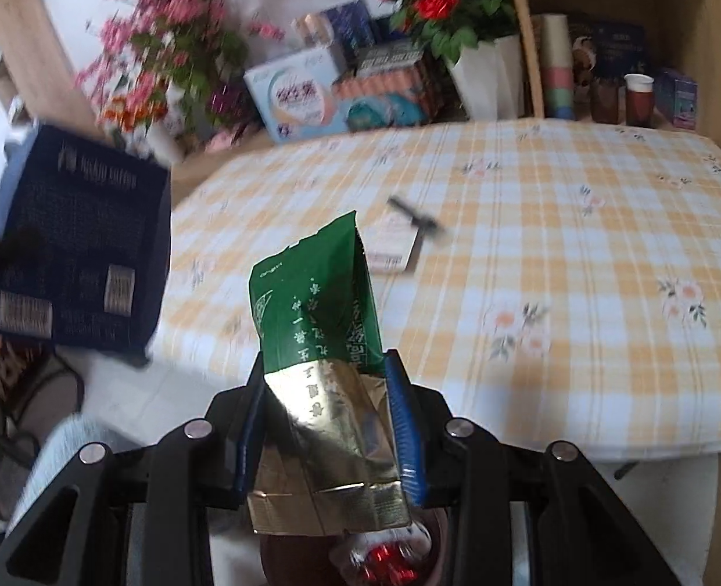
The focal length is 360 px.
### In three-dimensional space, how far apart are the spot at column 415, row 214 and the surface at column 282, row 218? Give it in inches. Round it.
9

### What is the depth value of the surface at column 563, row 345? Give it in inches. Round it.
11

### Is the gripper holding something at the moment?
Yes, a shiny packet.

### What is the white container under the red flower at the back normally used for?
Holding flowers or plants

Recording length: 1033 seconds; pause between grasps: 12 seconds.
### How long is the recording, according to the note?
1033 seconds

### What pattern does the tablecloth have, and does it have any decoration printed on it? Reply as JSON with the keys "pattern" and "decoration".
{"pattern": "plaid", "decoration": "flowers"}

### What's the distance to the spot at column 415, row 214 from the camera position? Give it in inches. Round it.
17

